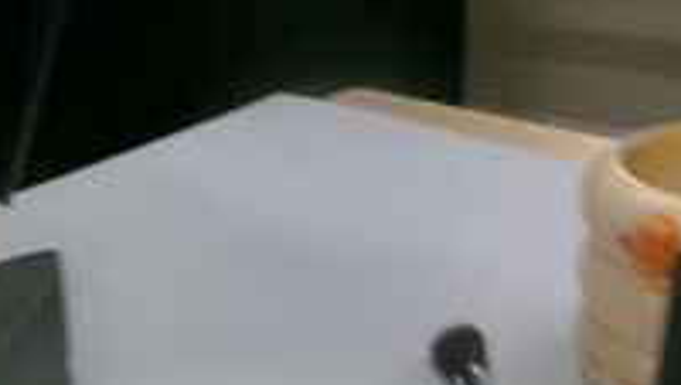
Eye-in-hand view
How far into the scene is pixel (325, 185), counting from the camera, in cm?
Depth: 54.4 cm.
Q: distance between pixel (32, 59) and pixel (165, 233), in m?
roughly 0.279 m
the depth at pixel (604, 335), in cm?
Maybe 30.1 cm.
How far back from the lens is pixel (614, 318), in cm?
The depth is 29.0 cm.
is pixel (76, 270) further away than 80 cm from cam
No
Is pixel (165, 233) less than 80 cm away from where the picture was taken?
Yes
